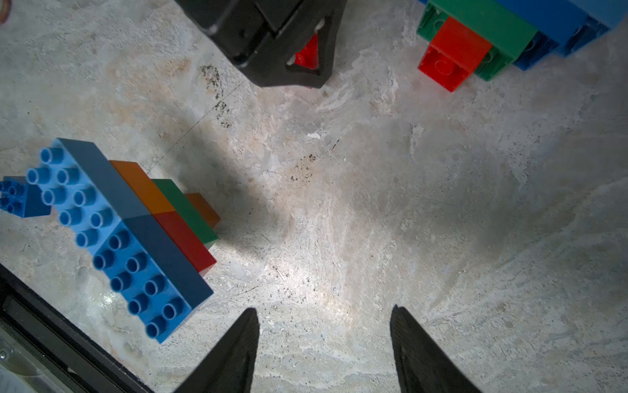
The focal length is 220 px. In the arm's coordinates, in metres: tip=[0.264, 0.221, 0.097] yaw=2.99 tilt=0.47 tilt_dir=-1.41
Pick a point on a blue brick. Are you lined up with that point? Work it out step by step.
Blue brick: pixel (140, 259)
Going straight down, the gripper lands at: (335, 257)
Error right in the image ≈ -0.105 m
Error up in the image ≈ 0.014 m
Image right, in the arm's axes = (cos(yaw), sin(yaw)) = (cos(2.99), sin(2.99)) = (-0.989, 0.151)
Image up, in the arm's axes = (-sin(yaw), cos(yaw)) = (-0.151, -0.989)
Move = error right * image right + error up * image up = -0.105 * (-0.989, 0.151) + 0.014 * (-0.151, -0.989) = (0.102, -0.030) m
Target = tip + move = (0.264, 0.221) + (0.102, -0.030) = (0.366, 0.191) m
Distance to move = sqrt(0.102^2 + (-0.030)^2) = 0.106 m
Lined up (within 0.02 m)? 0.106 >= 0.02, so no
